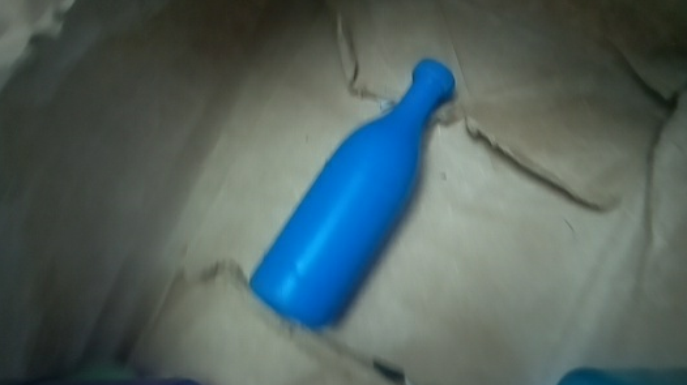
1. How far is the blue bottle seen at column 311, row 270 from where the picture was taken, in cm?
14.8 cm from the camera.
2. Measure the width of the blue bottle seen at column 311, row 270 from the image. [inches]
I'd say 1.3 in.
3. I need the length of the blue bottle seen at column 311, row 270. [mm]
That's around 111 mm.
